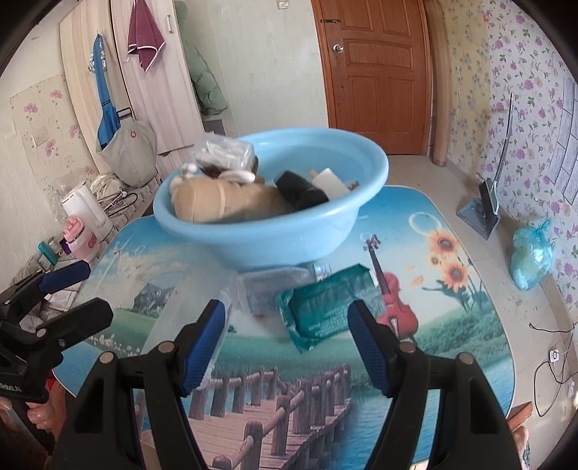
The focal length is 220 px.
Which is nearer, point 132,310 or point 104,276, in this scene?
point 132,310

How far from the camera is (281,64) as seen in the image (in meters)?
1.130

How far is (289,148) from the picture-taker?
31.0cm

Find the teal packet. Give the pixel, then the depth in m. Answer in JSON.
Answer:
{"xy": [325, 307], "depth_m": 0.165}

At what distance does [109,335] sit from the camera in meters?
0.188

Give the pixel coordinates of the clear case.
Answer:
[188, 314]

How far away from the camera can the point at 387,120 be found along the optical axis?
138.3cm

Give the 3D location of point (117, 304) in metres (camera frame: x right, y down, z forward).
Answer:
(-0.224, 0.080, 0.224)

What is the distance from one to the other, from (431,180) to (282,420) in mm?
1643

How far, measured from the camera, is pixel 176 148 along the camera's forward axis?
0.859 m

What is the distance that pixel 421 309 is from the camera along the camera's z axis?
0.550ft

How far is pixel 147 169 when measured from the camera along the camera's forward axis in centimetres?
82.2

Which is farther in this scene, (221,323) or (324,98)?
(324,98)

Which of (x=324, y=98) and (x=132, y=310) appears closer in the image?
(x=132, y=310)

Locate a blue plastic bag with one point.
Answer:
[531,257]

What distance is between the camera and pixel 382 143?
152.3 centimetres

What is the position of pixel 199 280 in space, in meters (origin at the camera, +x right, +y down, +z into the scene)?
(-0.097, 0.040, 0.233)

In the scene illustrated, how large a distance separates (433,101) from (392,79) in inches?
15.49

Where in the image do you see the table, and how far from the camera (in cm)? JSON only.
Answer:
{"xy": [451, 325], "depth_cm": 14.7}

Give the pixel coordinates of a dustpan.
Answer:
(481, 213)

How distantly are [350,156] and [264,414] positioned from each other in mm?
281

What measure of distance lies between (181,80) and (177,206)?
33.53 inches

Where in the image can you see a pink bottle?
(79, 238)
